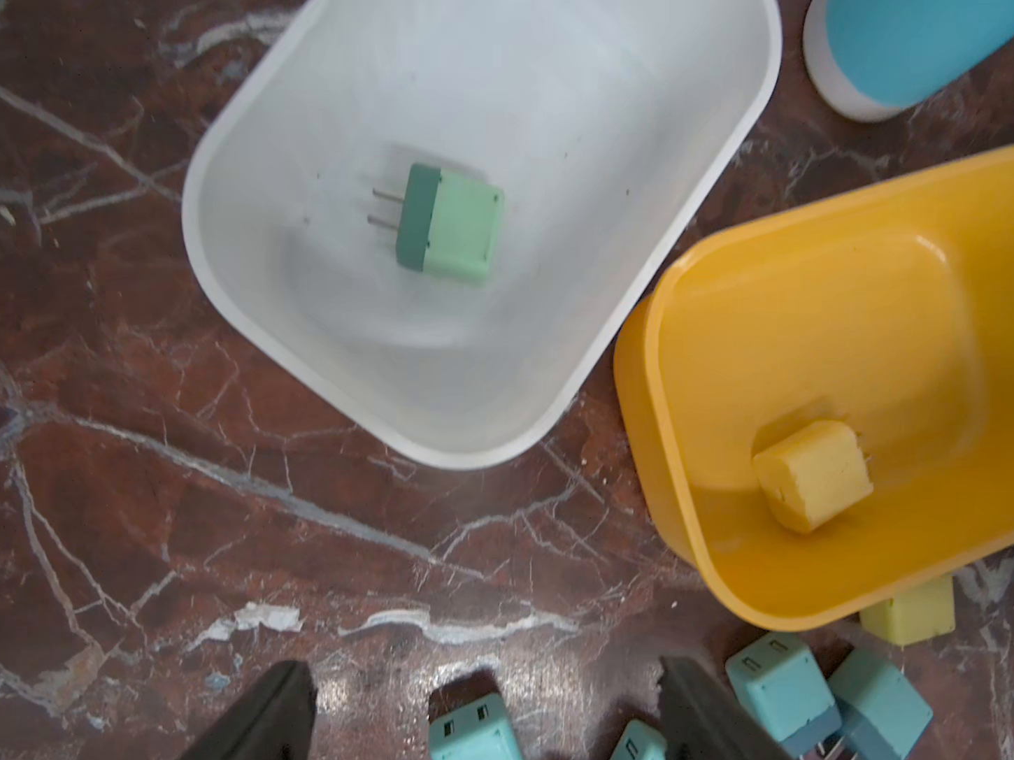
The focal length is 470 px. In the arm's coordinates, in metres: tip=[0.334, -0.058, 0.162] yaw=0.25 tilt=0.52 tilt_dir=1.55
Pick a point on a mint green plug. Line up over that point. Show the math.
Mint green plug: at (454, 225)
Spot straight below the gripper: (440, 529)
Error right in the image ≈ 0.006 m
Error up in the image ≈ 0.136 m
Image right, in the arm's axes = (cos(yaw), sin(yaw)) = (cos(0.25), sin(0.25)) = (0.969, 0.247)
Image up, in the arm's axes = (-sin(yaw), cos(yaw)) = (-0.247, 0.969)
Move = error right × image right + error up × image up = 0.006 × (0.969, 0.247) + 0.136 × (-0.247, 0.969) = (-0.028, 0.133) m
Goal = tip + move = (0.334, -0.058) + (-0.028, 0.133) = (0.306, 0.075) m
Distance to move = √((-0.028)² + 0.133²) = 0.136 m
Already lined up (within 0.02 m)? 0.136 ≥ 0.02, so no
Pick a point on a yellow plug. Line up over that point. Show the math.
Yellow plug: at (815, 475)
Spot straight below the gripper: (440, 529)
Error right in the image ≈ 0.190 m
Error up in the image ≈ 0.025 m
Image right, in the arm's axes = (cos(yaw), sin(yaw)) = (cos(0.25), sin(0.25)) = (0.969, 0.247)
Image up, in the arm's axes = (-sin(yaw), cos(yaw)) = (-0.247, 0.969)
Move = error right × image right + error up × image up = 0.190 × (0.969, 0.247) + 0.025 × (-0.247, 0.969) = (0.178, 0.071) m
Goal = tip + move = (0.334, -0.058) + (0.178, 0.071) = (0.512, 0.013) m
Distance to move = √(0.178² + 0.071²) = 0.192 m
Already lined up (within 0.02 m)? 0.192 ≥ 0.02, so no
